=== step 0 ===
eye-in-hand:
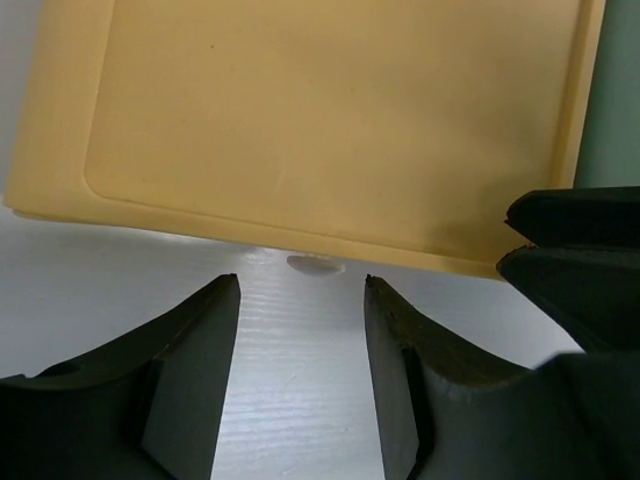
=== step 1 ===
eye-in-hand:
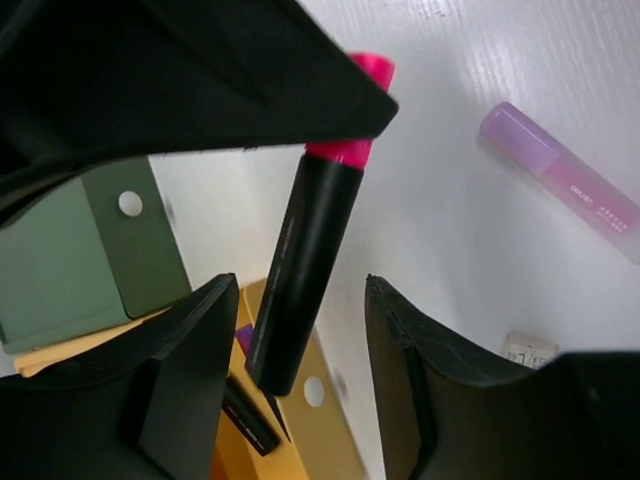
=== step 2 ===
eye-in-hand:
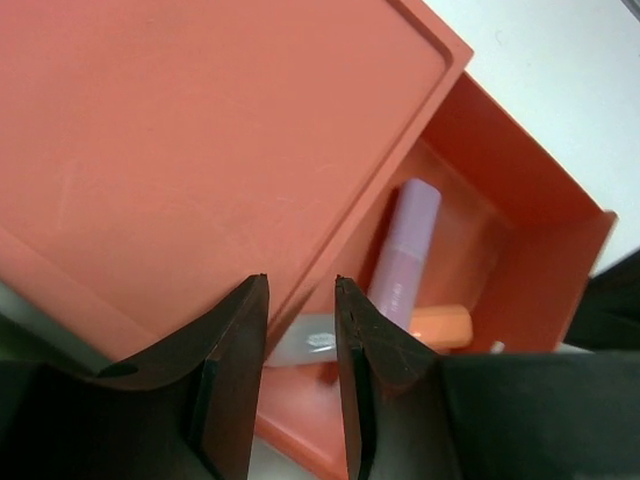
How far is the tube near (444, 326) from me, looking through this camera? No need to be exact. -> 0.24 m
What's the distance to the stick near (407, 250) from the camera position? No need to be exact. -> 0.23 m
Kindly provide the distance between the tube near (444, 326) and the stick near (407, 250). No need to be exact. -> 0.04 m
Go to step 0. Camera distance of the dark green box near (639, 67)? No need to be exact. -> 0.20 m
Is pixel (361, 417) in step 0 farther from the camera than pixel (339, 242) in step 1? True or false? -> true
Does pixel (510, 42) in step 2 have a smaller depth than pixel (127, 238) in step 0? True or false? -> false
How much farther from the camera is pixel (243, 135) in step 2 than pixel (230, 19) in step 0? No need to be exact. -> 0.05 m
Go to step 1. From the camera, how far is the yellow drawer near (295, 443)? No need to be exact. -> 0.31 m
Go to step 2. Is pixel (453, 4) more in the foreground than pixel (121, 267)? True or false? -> false
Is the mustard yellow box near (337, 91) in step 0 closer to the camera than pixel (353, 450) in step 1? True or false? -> true
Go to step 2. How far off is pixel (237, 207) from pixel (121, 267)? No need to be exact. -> 0.04 m
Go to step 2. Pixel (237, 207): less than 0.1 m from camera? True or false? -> false
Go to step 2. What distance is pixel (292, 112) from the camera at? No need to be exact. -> 0.16 m
